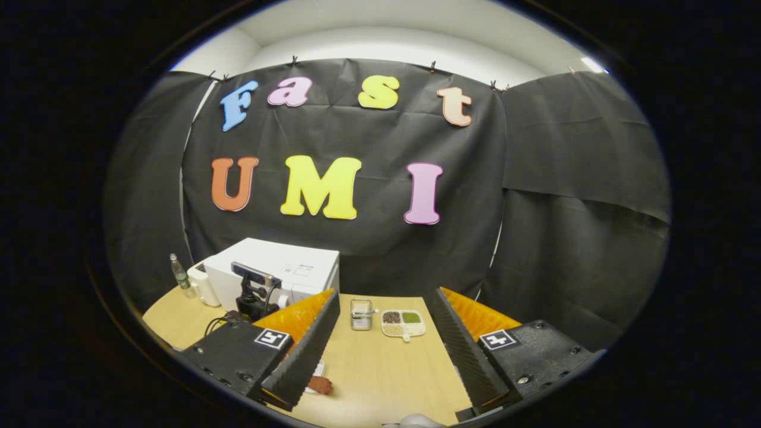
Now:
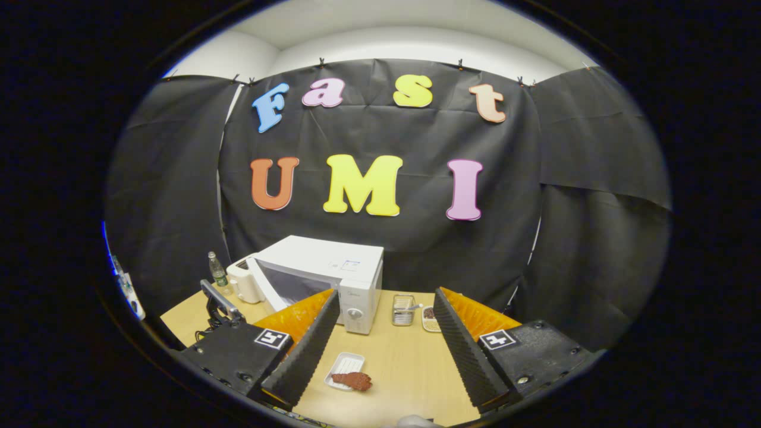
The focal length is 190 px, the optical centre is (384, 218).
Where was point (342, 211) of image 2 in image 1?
[299, 214]
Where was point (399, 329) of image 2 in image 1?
[358, 333]
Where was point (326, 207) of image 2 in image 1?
[283, 209]
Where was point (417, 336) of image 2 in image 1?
[377, 341]
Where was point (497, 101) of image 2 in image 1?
[464, 104]
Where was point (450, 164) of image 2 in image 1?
[410, 167]
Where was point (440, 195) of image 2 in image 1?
[399, 199]
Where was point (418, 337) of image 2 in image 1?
[378, 341]
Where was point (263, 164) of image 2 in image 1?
[223, 164]
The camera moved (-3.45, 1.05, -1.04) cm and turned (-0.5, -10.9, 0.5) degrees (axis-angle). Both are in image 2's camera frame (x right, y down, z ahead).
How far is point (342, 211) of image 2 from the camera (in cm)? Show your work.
Match in image 1: (299, 214)
Lens distortion: small
Corrected for the turn = (299, 214) rotated by (0.5, 10.9, -0.5) degrees = (339, 213)
Parallax in x = 339 - 342 = -3 px, too small to triangulate
Depth ≈ 91.8 cm
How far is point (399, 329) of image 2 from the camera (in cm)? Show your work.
Match in image 1: (358, 333)
Lens distortion: too large to triangulate
Depth ≈ 55.8 cm
